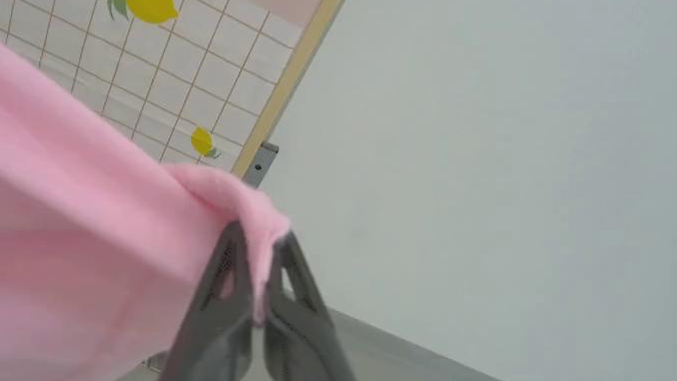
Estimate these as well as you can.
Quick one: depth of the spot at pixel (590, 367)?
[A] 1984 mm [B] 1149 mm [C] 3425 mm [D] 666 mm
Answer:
[B]
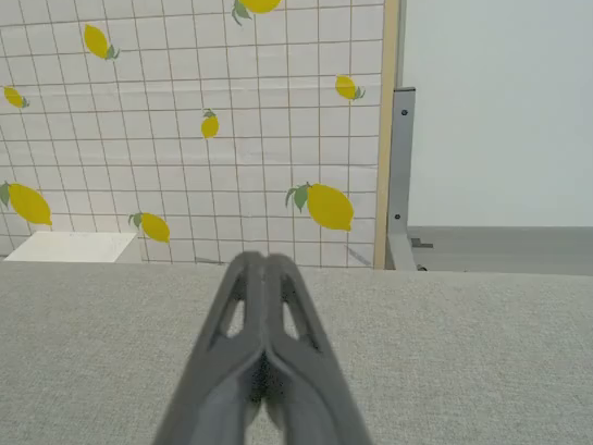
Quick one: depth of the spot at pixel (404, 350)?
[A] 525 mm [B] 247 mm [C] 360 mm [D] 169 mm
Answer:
[C]
